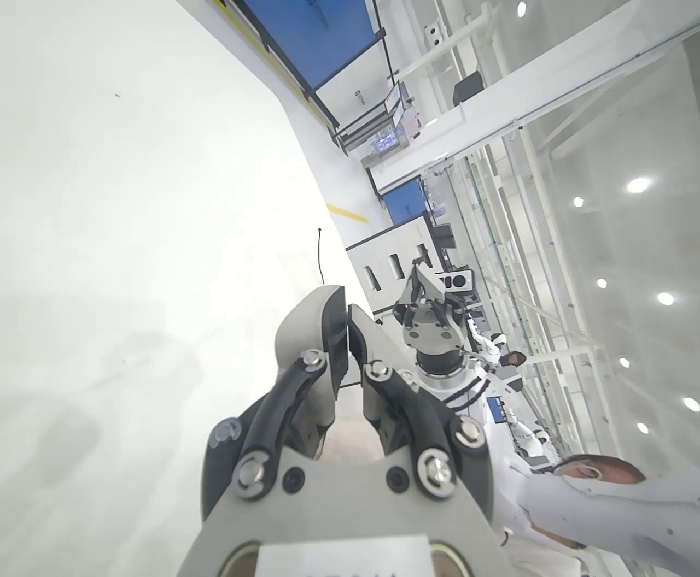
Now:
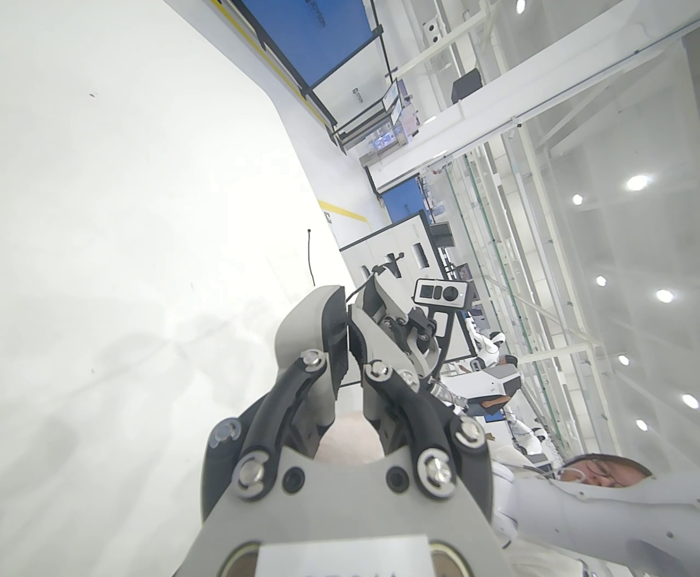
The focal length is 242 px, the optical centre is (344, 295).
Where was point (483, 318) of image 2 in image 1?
[484, 320]
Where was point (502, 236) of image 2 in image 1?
[503, 238]
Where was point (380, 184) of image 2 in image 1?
[381, 186]
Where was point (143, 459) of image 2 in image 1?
[153, 459]
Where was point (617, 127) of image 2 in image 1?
[618, 130]
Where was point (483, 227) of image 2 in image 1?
[483, 228]
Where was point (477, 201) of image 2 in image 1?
[478, 203]
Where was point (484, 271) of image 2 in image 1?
[485, 273]
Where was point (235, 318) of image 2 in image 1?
[243, 317]
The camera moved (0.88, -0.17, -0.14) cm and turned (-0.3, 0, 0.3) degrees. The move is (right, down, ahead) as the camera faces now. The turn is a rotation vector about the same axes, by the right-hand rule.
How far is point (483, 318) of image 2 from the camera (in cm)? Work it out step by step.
Same point in image 1: (484, 320)
Lens distortion: small
With the camera's turn undone = (484, 320) rotated by (0.3, 0, -0.3) degrees = (484, 318)
Disparity in x = 484 - 483 = 1 px, too small to triangulate
Estimated depth ≈ 419.7 cm
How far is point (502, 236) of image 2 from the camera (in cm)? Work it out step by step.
Same point in image 1: (503, 238)
Lens distortion: small
With the camera's turn undone = (503, 238) rotated by (0.3, 0, -0.3) degrees = (503, 236)
Disparity in x = 503 - 502 = 1 px, too small to triangulate
Estimated depth ≈ 388.2 cm
